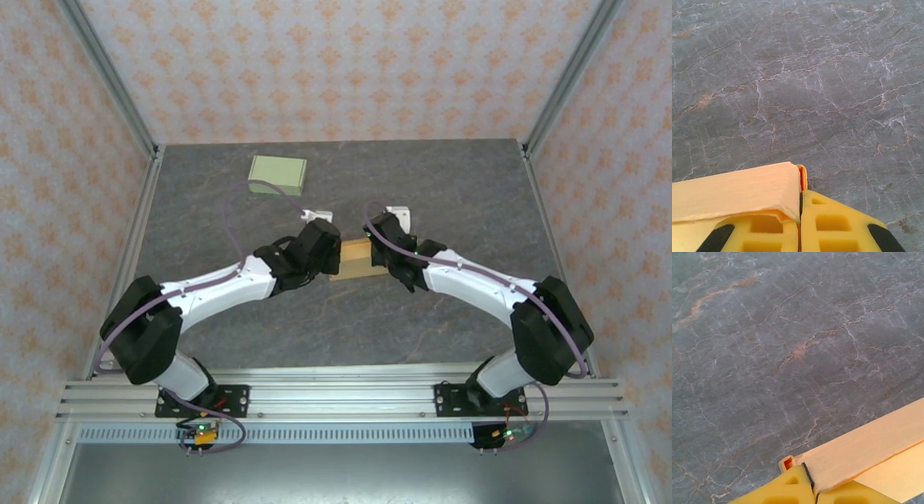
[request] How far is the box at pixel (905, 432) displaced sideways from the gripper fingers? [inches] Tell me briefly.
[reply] Roughly 1.4 inches to the right for the box at pixel (905, 432).
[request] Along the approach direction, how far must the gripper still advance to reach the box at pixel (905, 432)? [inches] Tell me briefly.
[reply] 0.4 inches more.
